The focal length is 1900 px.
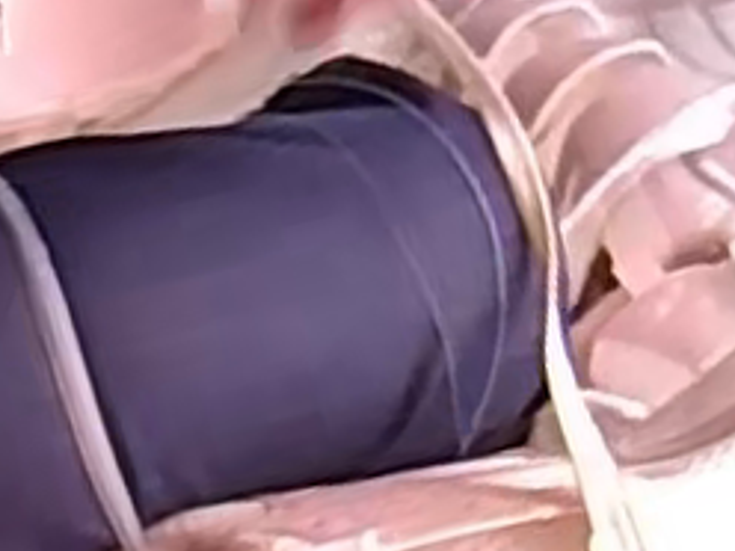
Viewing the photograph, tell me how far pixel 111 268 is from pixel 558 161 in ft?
0.713

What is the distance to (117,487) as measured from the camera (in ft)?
1.496

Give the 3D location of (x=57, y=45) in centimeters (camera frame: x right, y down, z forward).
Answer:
(-9.5, -7.1, 59.1)

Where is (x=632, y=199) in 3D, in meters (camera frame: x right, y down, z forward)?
(0.108, -0.031, 0.772)

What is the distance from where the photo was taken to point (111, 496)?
1.494 ft

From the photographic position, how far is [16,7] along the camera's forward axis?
0.602m

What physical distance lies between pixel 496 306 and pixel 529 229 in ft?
0.068

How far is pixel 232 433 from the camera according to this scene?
452 mm

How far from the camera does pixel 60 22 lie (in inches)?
23.42

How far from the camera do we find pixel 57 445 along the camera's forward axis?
444mm

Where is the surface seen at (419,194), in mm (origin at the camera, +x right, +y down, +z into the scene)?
(13, -20, 463)

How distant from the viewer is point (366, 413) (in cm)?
45.9

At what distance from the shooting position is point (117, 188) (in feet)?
1.537

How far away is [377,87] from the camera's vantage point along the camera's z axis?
0.496m

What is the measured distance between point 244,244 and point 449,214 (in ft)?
0.165

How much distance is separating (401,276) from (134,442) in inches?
2.90
